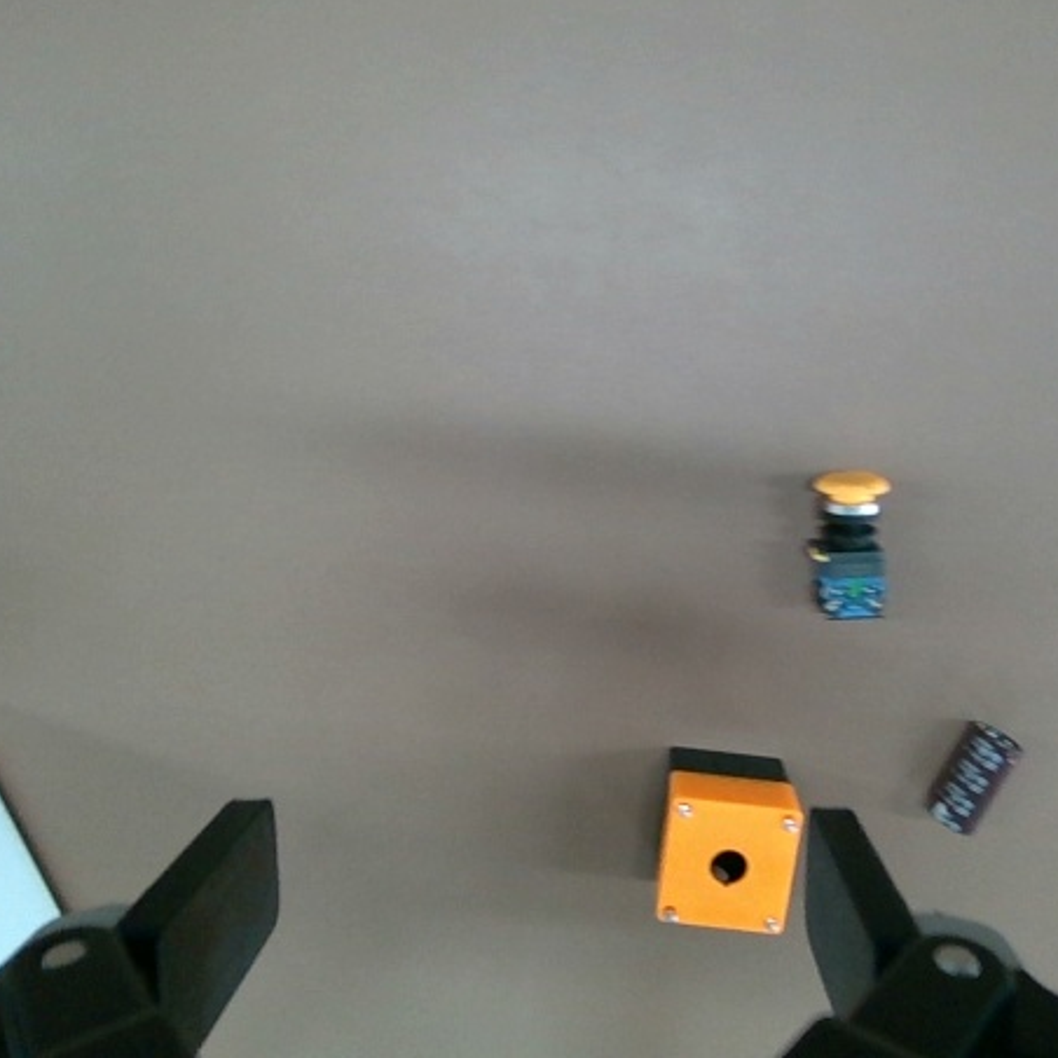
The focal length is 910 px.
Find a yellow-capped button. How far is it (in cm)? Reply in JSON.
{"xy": [850, 490], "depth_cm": 49.7}
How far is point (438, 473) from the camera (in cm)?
52.5
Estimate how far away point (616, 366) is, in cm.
51.1
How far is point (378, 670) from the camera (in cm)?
55.0
